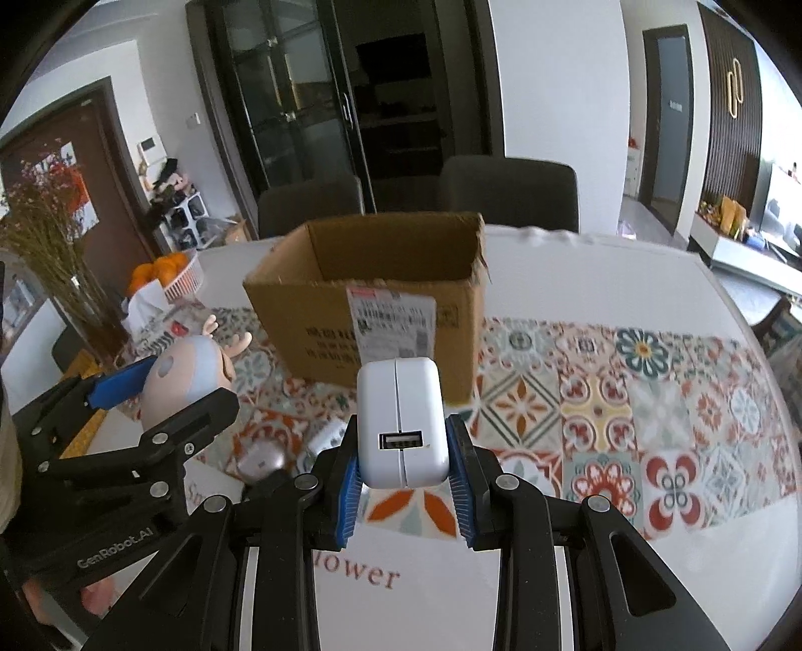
With the gripper opened to 6 centimeters, will the white charger cube fit between the fingers? True or false?
Answer: true
How big is the white charger cube along its longest side?
Answer: approximately 4.2 centimeters
Which sits closer to the camera, the patterned tile-print cloth seen at column 655, row 405 or the white charger cube, in this frame?
Answer: the white charger cube
